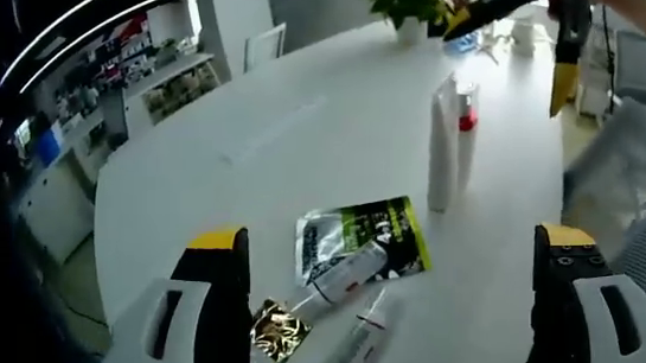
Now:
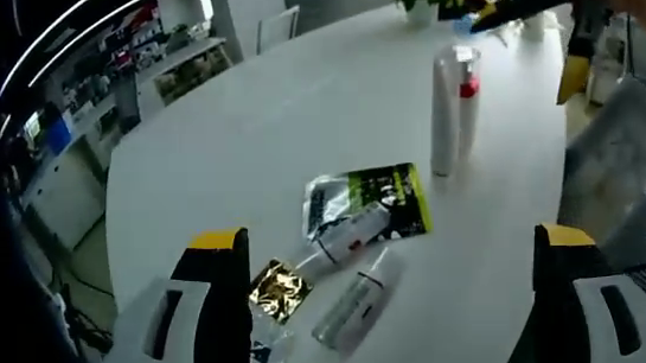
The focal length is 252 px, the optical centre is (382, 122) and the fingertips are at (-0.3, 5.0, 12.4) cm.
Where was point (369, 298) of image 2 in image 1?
[369, 341]
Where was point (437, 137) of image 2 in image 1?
[435, 171]
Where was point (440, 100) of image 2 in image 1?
[438, 133]
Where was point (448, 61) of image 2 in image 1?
[447, 93]
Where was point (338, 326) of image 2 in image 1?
out of view
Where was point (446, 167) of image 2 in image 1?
[443, 203]
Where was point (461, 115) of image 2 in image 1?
[460, 149]
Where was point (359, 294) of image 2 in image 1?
[358, 338]
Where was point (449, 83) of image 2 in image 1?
[448, 116]
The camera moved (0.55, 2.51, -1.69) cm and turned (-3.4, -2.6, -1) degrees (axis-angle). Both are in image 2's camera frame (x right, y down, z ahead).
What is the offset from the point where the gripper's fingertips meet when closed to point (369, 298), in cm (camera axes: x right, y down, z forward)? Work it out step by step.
Match in image 1: (369, 341)
Lens distortion: too large to triangulate
Estimated depth: about 19.2 cm
Right of the camera: about -1.3 cm
Down from the camera: about 16.3 cm
Offset = (right, down, depth) - fingertips = (-1.3, 16.3, 19.2) - (-0.3, 5.0, 12.4) = (-1.0, 11.3, 6.8) cm
Is that point where the fingertips would close? no
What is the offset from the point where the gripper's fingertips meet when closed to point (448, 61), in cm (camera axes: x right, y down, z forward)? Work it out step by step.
Match in image 1: (447, 93)
Lens distortion: too large to triangulate
Estimated depth: about 22.9 cm
Right of the camera: about 6.3 cm
Down from the camera: about -5.9 cm
Offset = (right, down, depth) - fingertips = (6.3, -5.9, 22.9) - (-0.3, 5.0, 12.4) = (6.6, -10.9, 10.5) cm
Is that point where the fingertips would close? no
